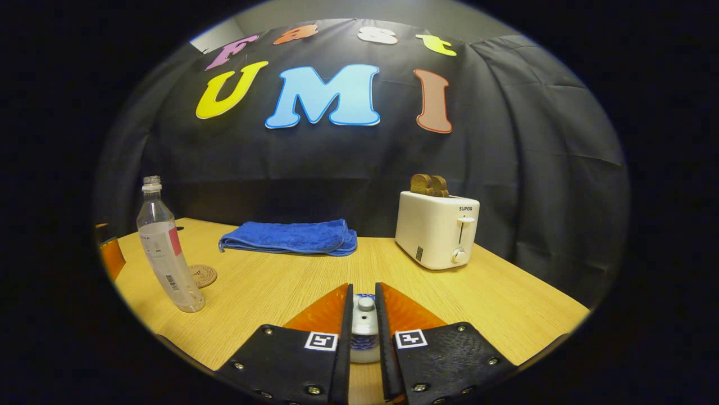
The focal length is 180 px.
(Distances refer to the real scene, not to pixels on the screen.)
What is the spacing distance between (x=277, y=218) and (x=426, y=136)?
54.3 cm

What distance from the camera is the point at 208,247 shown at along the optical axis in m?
0.316

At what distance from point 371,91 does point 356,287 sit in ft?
1.915

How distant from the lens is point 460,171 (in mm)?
536

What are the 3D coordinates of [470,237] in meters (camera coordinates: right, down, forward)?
(0.220, 0.070, 0.308)

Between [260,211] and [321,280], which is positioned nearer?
[321,280]

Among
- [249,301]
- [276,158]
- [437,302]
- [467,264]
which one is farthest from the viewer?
[276,158]

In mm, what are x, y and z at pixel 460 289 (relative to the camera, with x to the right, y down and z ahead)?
(174, 163, 246)

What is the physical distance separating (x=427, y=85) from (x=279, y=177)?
0.613m

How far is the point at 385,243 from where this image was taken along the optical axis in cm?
48.6

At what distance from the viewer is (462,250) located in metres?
0.306

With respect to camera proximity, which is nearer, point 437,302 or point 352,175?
point 437,302

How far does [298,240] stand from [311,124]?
35.6cm

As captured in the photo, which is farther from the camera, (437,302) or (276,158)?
(276,158)

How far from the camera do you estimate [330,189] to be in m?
0.493

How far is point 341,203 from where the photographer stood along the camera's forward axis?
1.655 ft

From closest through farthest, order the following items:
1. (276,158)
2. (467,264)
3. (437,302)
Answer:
1. (437,302)
2. (467,264)
3. (276,158)

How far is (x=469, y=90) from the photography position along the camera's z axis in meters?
0.485

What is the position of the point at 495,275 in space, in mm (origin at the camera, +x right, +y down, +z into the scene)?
(286, 164, 275)

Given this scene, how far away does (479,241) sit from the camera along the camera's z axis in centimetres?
54.0

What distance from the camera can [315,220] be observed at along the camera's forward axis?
513 millimetres

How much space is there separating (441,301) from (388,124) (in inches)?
20.08

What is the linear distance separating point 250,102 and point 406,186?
1.941 feet
